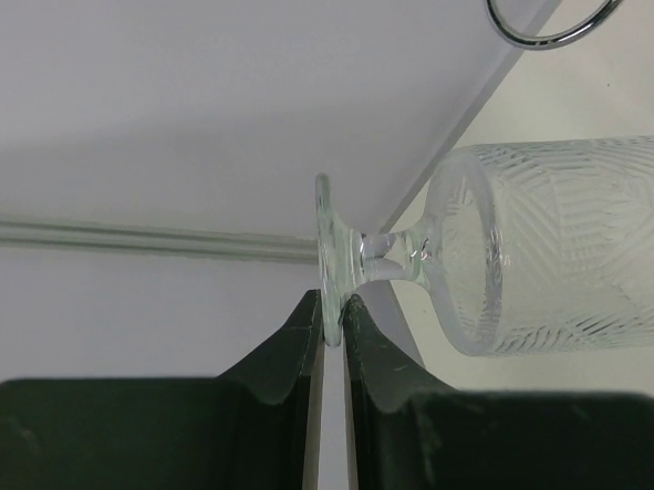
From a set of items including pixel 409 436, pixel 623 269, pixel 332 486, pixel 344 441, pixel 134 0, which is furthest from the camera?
pixel 344 441

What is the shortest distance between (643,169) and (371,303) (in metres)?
0.665

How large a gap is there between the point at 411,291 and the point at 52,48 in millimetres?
549

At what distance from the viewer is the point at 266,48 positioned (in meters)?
0.479

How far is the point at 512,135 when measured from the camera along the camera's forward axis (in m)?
0.530

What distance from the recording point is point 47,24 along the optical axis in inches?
16.15

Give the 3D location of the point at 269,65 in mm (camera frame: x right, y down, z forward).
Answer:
(-66, -206, 496)

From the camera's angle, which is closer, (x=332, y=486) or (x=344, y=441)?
(x=332, y=486)

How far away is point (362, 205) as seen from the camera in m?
0.718

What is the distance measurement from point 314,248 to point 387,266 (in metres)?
0.628

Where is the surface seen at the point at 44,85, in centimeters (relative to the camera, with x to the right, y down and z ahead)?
(-29.7, -16.8, 45.3)

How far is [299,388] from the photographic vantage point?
0.226 feet

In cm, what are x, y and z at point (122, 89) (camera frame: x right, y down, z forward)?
(-22.6, -17.2, 47.6)

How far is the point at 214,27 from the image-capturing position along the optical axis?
17.70 inches

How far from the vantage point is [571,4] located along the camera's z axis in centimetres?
47.3

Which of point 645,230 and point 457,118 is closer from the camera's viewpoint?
point 645,230

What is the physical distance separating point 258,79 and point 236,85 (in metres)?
0.027

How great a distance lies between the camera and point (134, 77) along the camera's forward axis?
47.0 cm

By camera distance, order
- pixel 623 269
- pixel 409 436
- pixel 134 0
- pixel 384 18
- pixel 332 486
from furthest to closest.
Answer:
pixel 332 486, pixel 384 18, pixel 134 0, pixel 623 269, pixel 409 436

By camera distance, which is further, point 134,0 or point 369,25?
point 369,25

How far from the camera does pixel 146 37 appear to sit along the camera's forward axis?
0.441m

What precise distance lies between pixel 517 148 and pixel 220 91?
0.450 m

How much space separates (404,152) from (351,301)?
0.551 meters
